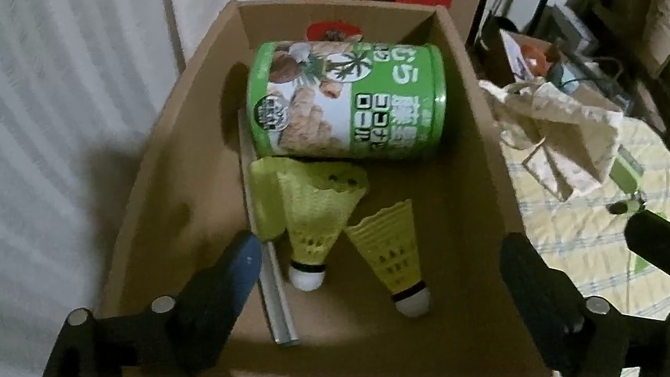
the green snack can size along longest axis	14.3 centimetres
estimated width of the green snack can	8.9 centimetres
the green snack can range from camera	23.0 centimetres
